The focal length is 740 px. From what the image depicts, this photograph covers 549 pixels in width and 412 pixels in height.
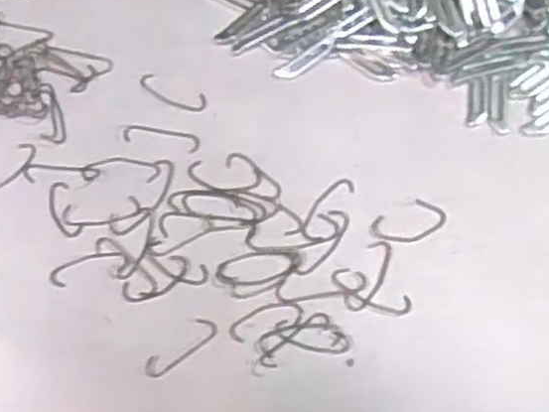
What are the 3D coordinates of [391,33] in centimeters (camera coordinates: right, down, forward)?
(6.4, -9.6, 43.4)

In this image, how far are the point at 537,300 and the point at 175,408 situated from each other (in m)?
0.187

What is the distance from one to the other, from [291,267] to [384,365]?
0.066 meters

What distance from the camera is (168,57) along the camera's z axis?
16.78 inches

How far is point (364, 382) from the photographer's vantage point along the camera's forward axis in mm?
361

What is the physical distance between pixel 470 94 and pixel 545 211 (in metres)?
0.076

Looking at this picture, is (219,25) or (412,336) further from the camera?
(219,25)

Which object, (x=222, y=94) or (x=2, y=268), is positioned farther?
(x=222, y=94)

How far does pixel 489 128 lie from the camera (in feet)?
1.388

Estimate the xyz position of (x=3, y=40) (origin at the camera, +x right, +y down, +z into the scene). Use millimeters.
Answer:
(-158, -97, 422)

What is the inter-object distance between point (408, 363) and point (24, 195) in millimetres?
215

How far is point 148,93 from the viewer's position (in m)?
0.416

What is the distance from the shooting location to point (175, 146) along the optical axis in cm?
40.4

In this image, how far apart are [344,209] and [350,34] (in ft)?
0.348

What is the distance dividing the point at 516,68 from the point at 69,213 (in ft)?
0.845

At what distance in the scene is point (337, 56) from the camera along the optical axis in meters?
0.431

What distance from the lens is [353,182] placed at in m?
0.403

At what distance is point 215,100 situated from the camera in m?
0.417

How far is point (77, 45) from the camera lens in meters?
0.425

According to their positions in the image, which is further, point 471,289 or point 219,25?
point 219,25

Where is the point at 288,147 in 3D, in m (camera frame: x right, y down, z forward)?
(0.006, -0.031, 0.409)
